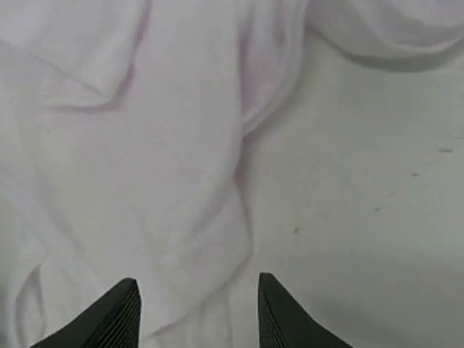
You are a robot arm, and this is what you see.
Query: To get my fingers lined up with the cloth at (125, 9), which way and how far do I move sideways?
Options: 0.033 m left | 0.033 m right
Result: 0.033 m left
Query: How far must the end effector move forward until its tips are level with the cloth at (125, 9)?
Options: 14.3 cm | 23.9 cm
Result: 14.3 cm
